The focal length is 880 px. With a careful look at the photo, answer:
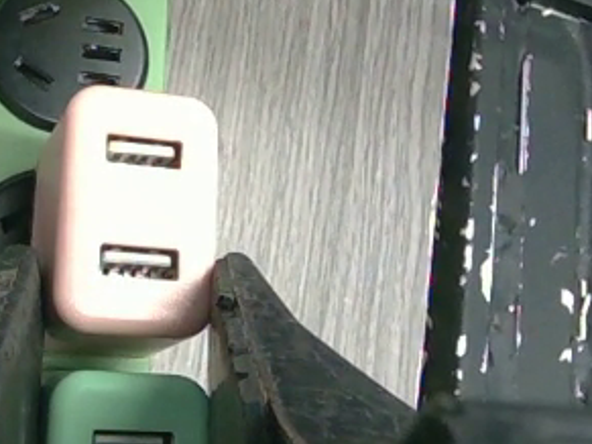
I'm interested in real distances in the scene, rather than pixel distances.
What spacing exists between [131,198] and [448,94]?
165mm

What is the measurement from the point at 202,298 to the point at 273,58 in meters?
0.123

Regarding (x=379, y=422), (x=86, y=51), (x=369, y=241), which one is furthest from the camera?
(x=369, y=241)

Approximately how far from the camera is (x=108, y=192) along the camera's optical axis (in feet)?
0.436

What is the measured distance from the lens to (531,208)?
0.279 m

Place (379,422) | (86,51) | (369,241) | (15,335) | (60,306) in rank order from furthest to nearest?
(369,241), (86,51), (60,306), (15,335), (379,422)

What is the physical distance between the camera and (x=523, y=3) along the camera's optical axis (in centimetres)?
29.3

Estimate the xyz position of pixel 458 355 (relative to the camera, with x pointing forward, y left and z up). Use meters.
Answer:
(0.257, -0.043, -0.036)

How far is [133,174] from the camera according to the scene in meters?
0.135

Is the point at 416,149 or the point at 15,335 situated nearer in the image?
the point at 15,335

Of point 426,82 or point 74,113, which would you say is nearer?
point 74,113

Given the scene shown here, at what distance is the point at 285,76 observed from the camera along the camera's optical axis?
0.246 meters

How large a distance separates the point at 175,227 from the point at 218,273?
0.011 meters

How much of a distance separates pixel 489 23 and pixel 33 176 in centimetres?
16.7

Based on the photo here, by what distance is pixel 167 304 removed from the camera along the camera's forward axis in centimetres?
13.4

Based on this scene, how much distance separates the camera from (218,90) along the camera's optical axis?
23.5 cm

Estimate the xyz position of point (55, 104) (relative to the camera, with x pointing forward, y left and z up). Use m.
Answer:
(0.176, 0.050, 0.024)

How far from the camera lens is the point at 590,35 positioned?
0.302 m

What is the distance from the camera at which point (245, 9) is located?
0.798 feet

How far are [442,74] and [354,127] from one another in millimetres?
37

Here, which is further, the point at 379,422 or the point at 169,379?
the point at 169,379

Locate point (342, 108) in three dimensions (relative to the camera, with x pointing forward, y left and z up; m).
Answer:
(0.253, -0.012, 0.032)

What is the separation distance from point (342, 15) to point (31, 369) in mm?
173
